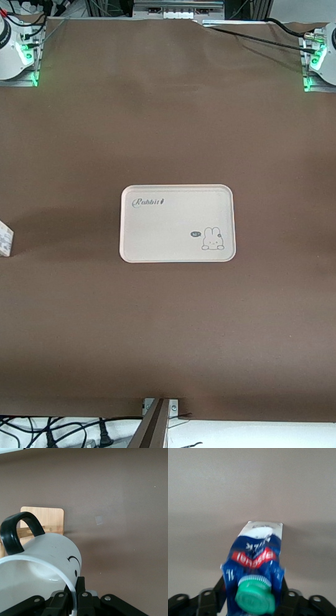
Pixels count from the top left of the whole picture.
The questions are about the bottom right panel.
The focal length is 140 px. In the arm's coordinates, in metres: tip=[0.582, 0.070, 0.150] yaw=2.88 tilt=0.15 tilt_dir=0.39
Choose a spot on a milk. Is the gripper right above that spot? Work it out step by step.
Milk: pixel (255, 559)
Where the gripper would land: (254, 581)
Error right in the picture ≈ 0.008 m
Error up in the picture ≈ 0.041 m
Picture right, in the arm's axes = (cos(yaw), sin(yaw)) = (cos(2.88), sin(2.88)) = (-0.966, 0.259)
Picture up, in the arm's axes = (-sin(yaw), cos(yaw)) = (-0.259, -0.966)
Move = error right · picture right + error up · picture up = 0.008 · (-0.966, 0.259) + 0.041 · (-0.259, -0.966) = (-0.018, -0.038) m
New position = tip + move = (0.582, 0.070) + (-0.018, -0.038) = (0.564, 0.032) m
Distance to move = √((-0.018)² + (-0.038)²) = 0.042 m
Lined up (within 0.02 m)? 0.042 ≥ 0.02, so no
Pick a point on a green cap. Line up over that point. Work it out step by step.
Green cap: pixel (255, 596)
Where the gripper would land: (254, 581)
Error right in the picture ≈ 0.011 m
Error up in the picture ≈ 0.021 m (as if seen from straight overhead; perspective puts the point's pixel below the landing spot)
Picture right, in the arm's axes = (cos(yaw), sin(yaw)) = (cos(2.88), sin(2.88)) = (-0.966, 0.259)
Picture up, in the arm's axes = (-sin(yaw), cos(yaw)) = (-0.259, -0.966)
Move = error right · picture right + error up · picture up = 0.011 · (-0.966, 0.259) + 0.021 · (-0.259, -0.966) = (-0.016, -0.017) m
New position = tip + move = (0.582, 0.070) + (-0.016, -0.017) = (0.566, 0.053) m
Distance to move = √((-0.016)² + (-0.017)²) = 0.023 m
Lined up before moving (within 0.02 m)? 0.023 ≥ 0.02, so no
